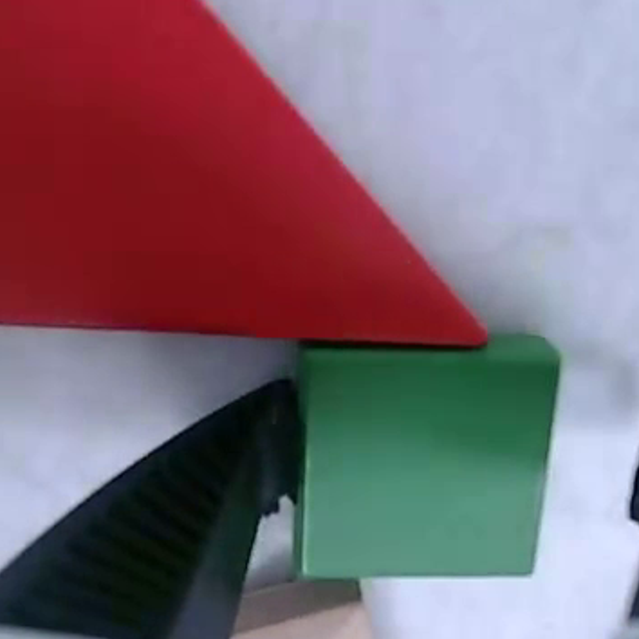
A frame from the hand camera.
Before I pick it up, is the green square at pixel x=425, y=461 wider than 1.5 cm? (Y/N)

Y

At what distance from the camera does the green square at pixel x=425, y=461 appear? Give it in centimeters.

11.7 cm

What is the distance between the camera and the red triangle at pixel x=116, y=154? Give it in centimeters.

10.6 cm

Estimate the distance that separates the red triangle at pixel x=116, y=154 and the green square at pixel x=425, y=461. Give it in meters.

0.060 m

